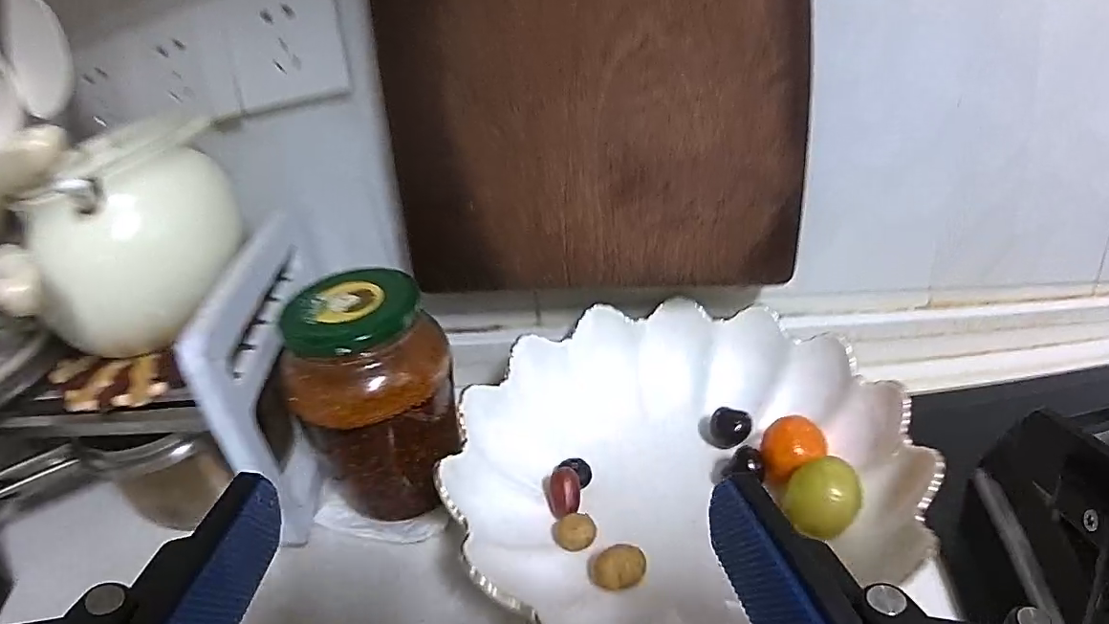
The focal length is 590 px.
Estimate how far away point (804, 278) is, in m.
0.406
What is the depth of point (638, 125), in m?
0.333
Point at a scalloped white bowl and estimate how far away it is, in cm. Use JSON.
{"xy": [620, 394], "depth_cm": 40.5}
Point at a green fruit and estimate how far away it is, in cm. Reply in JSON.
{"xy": [822, 498], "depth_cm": 27.5}
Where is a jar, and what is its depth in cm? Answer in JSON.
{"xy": [365, 368], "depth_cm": 30.2}
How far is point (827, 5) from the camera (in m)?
0.296
